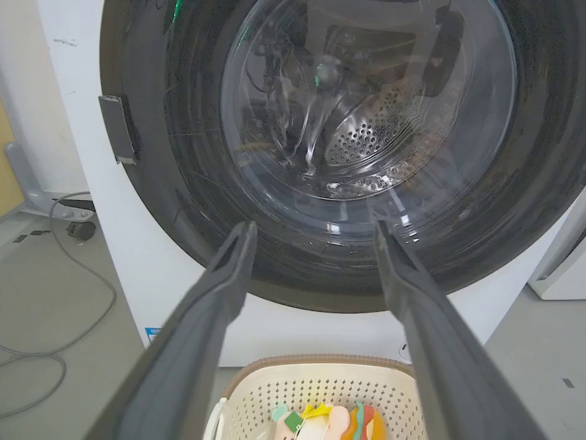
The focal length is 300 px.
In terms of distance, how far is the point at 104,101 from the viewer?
0.263 metres

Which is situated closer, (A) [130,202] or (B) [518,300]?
(A) [130,202]

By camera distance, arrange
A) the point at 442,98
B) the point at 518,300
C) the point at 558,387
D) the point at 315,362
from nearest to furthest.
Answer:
the point at 442,98, the point at 315,362, the point at 558,387, the point at 518,300

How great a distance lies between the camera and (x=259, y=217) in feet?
1.200

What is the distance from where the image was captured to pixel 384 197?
39.3 centimetres

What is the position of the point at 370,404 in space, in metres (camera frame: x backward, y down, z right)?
(-0.467, 0.294, 0.122)

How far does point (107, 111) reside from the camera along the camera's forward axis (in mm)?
267

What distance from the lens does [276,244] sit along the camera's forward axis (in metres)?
0.370

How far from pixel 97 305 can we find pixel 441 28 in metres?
0.810

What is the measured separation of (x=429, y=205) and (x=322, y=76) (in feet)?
0.684

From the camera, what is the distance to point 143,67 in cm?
25.7

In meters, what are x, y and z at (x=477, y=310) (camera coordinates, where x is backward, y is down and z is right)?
(-0.463, 0.150, 0.301)

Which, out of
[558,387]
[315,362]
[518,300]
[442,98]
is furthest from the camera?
[518,300]

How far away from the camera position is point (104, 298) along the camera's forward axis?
71.1 centimetres

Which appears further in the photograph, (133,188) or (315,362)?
(315,362)

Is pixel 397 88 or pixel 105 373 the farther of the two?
pixel 105 373

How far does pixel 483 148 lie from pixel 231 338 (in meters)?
0.454

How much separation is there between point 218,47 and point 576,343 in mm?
922

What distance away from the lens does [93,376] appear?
1.852 ft

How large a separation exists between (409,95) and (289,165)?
0.544 feet

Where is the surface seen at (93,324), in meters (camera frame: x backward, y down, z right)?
(-0.651, 0.218, -0.414)

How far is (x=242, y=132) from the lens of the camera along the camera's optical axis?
1.104 feet

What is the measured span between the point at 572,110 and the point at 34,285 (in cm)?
103.6
